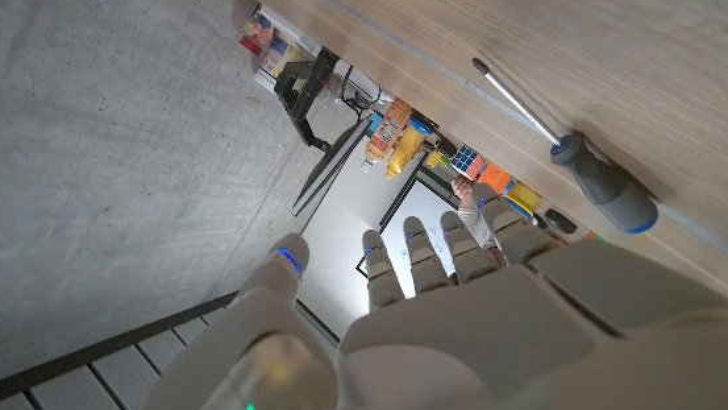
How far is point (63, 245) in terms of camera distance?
1034 mm

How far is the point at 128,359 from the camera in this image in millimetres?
1438

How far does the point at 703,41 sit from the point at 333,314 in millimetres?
2582

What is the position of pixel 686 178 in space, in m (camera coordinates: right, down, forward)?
(0.231, -0.017, 0.202)

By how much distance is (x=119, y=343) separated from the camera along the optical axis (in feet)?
4.85

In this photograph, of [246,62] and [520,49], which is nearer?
[520,49]

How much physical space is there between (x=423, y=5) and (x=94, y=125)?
3.564ft

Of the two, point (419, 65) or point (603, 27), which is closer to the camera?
point (603, 27)

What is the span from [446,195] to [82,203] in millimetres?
1855

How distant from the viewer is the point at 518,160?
43.1 cm

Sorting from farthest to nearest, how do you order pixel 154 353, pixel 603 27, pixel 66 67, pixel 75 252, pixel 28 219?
pixel 154 353
pixel 75 252
pixel 28 219
pixel 66 67
pixel 603 27

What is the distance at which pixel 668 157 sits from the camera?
19.6 centimetres

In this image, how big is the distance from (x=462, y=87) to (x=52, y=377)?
1.83 metres

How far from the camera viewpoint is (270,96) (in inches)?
55.26

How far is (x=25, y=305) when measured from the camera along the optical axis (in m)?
1.04

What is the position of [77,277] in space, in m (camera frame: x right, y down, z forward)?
(-1.093, 0.256, 1.140)

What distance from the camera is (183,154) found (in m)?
1.21

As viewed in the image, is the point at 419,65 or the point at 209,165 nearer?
the point at 419,65

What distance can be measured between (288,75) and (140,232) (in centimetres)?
92.0

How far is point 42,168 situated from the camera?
86.4cm

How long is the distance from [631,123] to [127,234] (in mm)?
1535

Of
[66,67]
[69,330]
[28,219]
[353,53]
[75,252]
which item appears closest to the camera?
[353,53]

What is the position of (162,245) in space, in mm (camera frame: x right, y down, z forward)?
(-940, 178, 1390)
